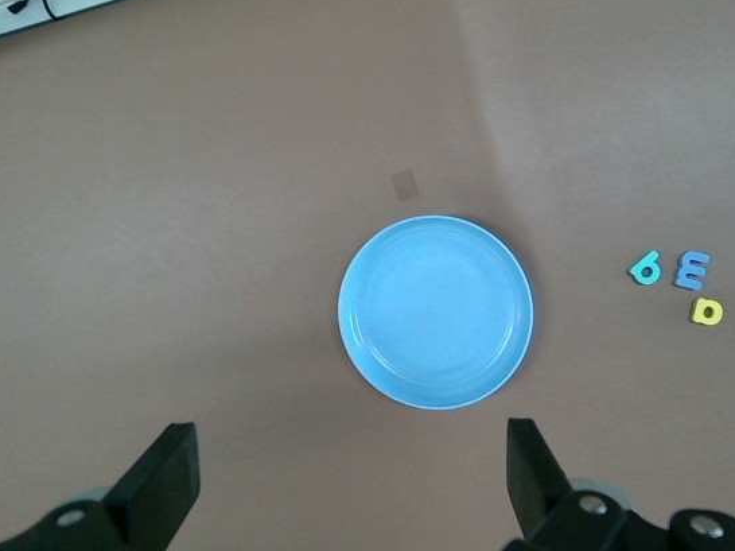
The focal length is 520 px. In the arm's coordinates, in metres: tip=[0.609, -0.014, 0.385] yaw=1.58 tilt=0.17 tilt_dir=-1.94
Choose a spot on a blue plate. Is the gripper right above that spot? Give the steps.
Blue plate: at (435, 305)
Spot straight below the gripper: (438, 283)
Offset right in the picture: about -0.003 m
Offset up in the picture: about -0.022 m
Picture right, in the arm's axes = (cos(yaw), sin(yaw)) = (cos(1.58), sin(1.58)) = (-0.009, 1.000)
Picture up, in the arm's axes = (-sin(yaw), cos(yaw)) = (-1.000, -0.009)
Move = offset right * picture right + offset up * picture up = -0.003 * (-0.009, 1.000) + (-0.022) * (-1.000, -0.009) = (0.022, -0.003) m
Goal = tip + move = (0.609, -0.014) + (0.022, -0.003) = (0.631, -0.017) m
Distance to move = sqrt(0.022^2 + (-0.003)^2) = 0.022 m
Lined up (within 0.02 m)? 0.022 >= 0.02, so no
